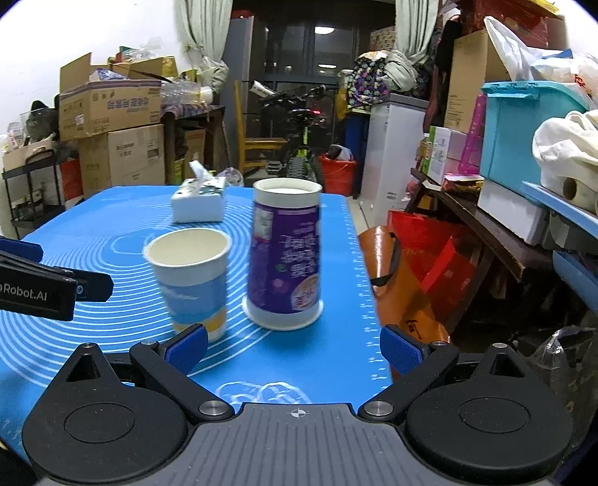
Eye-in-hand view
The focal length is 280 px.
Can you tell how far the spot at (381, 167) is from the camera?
Depth: 143 cm.
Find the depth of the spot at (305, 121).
The spot at (305, 121) sits about 104 cm away.
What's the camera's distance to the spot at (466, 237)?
Estimated at 84 cm.
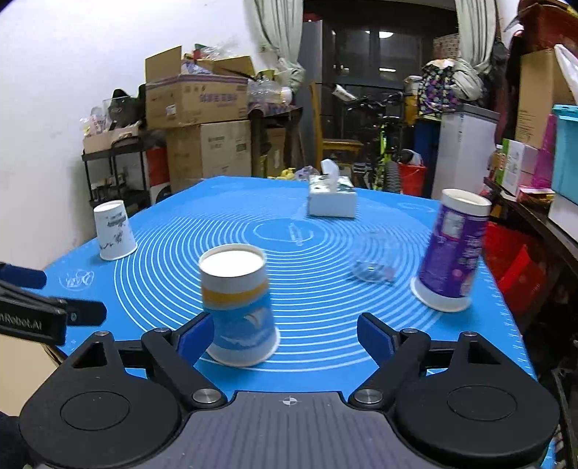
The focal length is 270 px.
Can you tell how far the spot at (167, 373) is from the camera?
Depth: 6 cm.
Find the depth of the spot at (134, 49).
The spot at (134, 49) sits about 113 cm away.
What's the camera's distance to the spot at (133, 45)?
Estimated at 112 cm.
